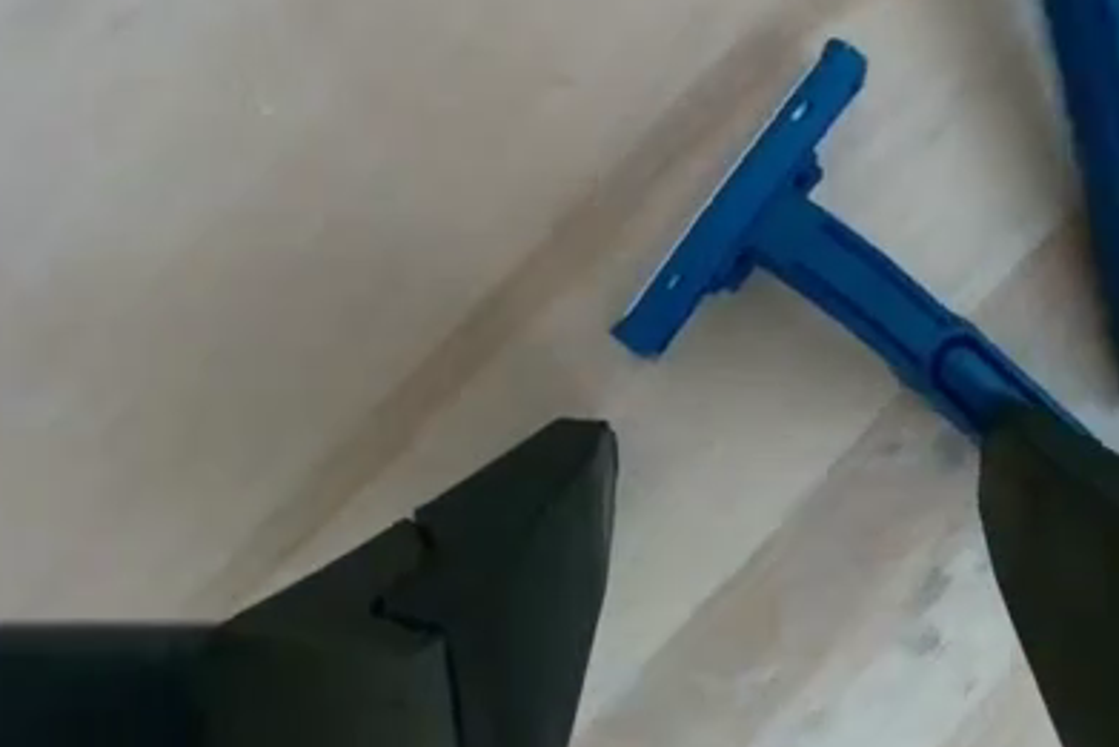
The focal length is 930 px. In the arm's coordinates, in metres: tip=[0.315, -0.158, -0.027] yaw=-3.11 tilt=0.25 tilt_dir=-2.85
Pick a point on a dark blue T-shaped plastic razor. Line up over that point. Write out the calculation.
Dark blue T-shaped plastic razor: at (839, 276)
Where the gripper would land: (783, 434)
Offset right in the picture ≈ 0.000 m
Offset up in the picture ≈ 0.025 m
Picture right, in the arm's axes = (cos(yaw), sin(yaw)) = (cos(-3.11), sin(-3.11)) = (-1.000, -0.032)
Picture up, in the arm's axes = (-sin(yaw), cos(yaw)) = (0.032, -1.000)
Move = offset right × picture right + offset up × picture up = 0.000 × (-1.000, -0.032) + 0.025 × (0.032, -1.000) = (0.001, -0.025) m
New position = tip + move = (0.315, -0.158) + (0.001, -0.025) = (0.316, -0.183) m
Distance to move = √(0.001² + (-0.025)²) = 0.025 m
Lined up to begin with (within 0.02 m)? 0.025 ≥ 0.02, so no
